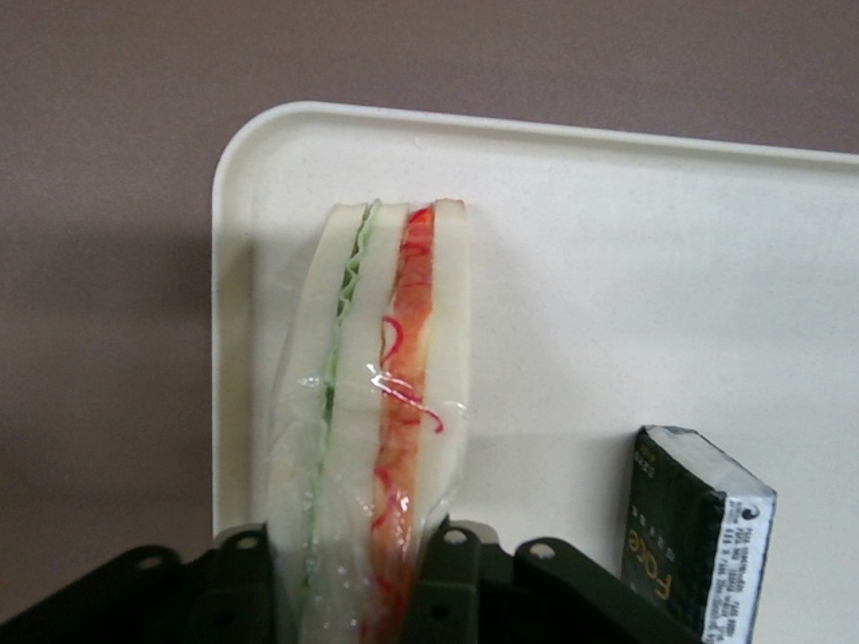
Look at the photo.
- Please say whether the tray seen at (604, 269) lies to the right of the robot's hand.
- yes
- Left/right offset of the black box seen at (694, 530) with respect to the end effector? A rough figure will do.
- Measured left/right from the fingertips, the black box seen at (694, 530) sits 0.10 meters to the right.
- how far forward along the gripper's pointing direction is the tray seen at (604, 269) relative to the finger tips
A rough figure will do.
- The fingertips would draw even with the tray seen at (604, 269) after a forward move of 0.05 meters.
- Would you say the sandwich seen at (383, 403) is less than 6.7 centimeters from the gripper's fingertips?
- yes
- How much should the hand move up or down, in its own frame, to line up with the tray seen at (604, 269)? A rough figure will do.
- The up/down move of the end effector in its own frame that lines it up with the tray seen at (604, 269) is 0.07 meters up.
